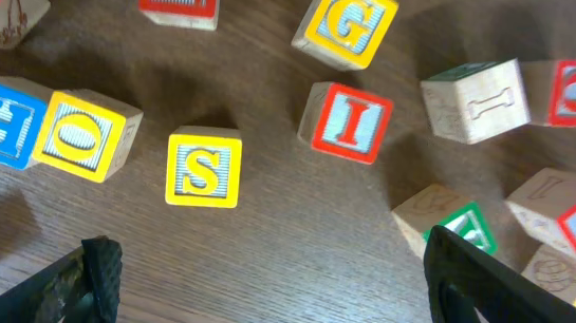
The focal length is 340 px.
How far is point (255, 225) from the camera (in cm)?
18.7
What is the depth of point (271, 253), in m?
0.189
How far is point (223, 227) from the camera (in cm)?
18.5
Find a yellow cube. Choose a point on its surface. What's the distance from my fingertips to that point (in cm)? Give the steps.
Where the fingertips would meet: pixel (257, 255), depth ≈ 9.5 cm
Yellow cube: pixel (205, 148), depth ≈ 14.6 cm
Forward = object depth - fingertip depth = 14.6 - 9.5 = 5.1 cm
Right of the fingertips ≈ -2.2 cm
Down from the fingertips ≈ -2.8 cm
Distance = √(forward² + right² + down²) = √(5.1² + (-2.2)² + (-2.8)²) = 6.2 cm
